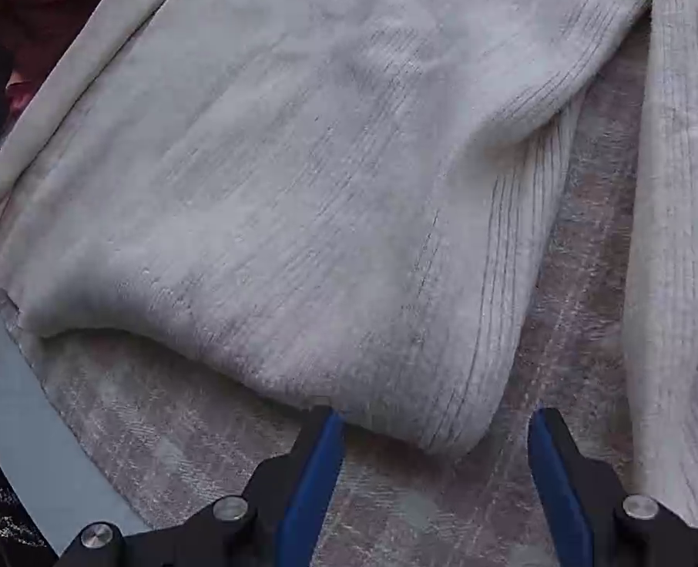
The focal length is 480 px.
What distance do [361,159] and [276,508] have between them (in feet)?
0.411

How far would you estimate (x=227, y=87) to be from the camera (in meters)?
0.226

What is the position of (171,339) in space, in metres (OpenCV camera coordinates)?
(-0.069, 0.021, 0.171)

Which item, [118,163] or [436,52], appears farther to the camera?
[118,163]

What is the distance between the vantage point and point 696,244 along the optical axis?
0.332ft

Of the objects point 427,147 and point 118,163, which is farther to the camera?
point 118,163

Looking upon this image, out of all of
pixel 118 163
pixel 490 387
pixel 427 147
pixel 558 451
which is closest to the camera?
pixel 558 451

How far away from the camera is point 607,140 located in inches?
5.69

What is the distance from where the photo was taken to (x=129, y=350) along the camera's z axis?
0.197m

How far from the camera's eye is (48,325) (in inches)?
8.80

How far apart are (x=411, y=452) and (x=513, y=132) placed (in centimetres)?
10.6

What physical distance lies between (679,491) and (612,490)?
4.8 cm

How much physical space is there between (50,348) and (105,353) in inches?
2.30

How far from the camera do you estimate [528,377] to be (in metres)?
0.130

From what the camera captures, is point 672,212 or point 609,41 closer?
point 672,212

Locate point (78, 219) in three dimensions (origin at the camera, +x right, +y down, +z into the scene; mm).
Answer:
(-159, -36, 242)

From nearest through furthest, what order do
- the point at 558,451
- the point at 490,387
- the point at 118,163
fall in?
1. the point at 558,451
2. the point at 490,387
3. the point at 118,163

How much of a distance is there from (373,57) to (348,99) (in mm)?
24

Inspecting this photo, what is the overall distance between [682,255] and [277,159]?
5.95 inches

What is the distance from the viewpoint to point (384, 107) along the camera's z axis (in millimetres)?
174

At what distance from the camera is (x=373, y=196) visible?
15.9cm

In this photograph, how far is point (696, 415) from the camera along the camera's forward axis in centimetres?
10.2

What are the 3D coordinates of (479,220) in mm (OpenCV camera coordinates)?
(38, -18, 133)
